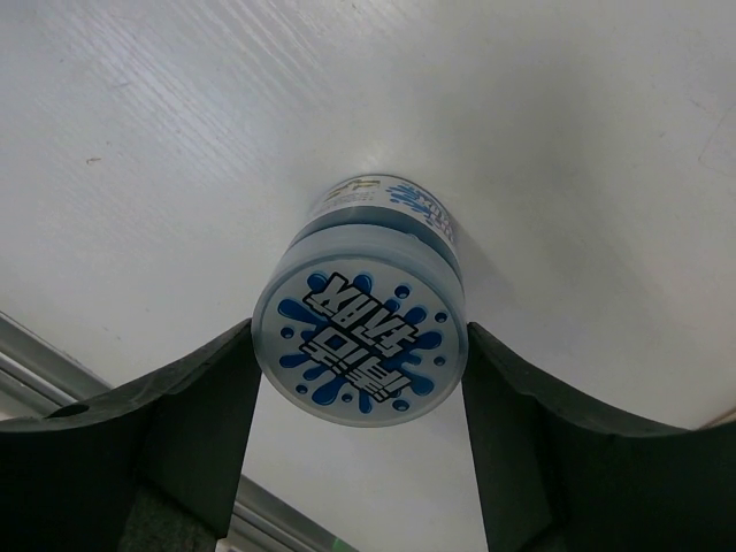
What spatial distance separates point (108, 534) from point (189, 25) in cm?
15.6

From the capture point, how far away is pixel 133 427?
0.070 meters

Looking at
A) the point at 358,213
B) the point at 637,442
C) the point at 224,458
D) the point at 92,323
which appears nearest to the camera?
the point at 637,442

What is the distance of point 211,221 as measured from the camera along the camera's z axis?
19.2 centimetres

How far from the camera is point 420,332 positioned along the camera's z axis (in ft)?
0.418

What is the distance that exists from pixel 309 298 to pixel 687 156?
0.146m

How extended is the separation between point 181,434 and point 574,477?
0.230 feet

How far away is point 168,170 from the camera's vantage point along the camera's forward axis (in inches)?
7.20

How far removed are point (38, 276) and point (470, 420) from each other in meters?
0.212

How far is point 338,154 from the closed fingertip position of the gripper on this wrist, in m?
0.070

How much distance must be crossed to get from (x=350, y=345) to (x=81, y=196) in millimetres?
144

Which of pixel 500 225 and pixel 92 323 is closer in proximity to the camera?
pixel 500 225

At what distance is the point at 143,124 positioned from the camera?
0.573 feet

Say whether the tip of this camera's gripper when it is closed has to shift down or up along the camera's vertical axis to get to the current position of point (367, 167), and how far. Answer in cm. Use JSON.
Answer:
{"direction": "up", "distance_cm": 6.0}

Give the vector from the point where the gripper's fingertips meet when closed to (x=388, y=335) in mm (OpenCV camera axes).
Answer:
(9, -1, -20)

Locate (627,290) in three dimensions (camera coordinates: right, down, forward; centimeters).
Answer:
(10.6, 0.7, 19.1)

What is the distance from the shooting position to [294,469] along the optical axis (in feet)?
0.870

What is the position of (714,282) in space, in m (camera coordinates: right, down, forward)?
(0.140, 0.004, 0.186)

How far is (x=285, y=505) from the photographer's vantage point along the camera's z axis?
0.937 ft

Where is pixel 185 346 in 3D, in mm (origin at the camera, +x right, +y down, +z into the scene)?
(-97, 37, 227)

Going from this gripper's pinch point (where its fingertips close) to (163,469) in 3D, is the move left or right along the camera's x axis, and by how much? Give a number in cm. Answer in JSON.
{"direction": "left", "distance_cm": 3.3}

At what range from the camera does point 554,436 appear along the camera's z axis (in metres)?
0.068

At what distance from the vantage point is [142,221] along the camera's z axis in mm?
195

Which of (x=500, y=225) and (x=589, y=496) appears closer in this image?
(x=589, y=496)

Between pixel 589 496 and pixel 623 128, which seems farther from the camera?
pixel 623 128

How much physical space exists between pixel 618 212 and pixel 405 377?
110 mm

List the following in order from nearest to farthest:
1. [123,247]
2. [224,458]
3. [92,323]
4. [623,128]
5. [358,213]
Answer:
[224,458] < [358,213] < [623,128] < [123,247] < [92,323]
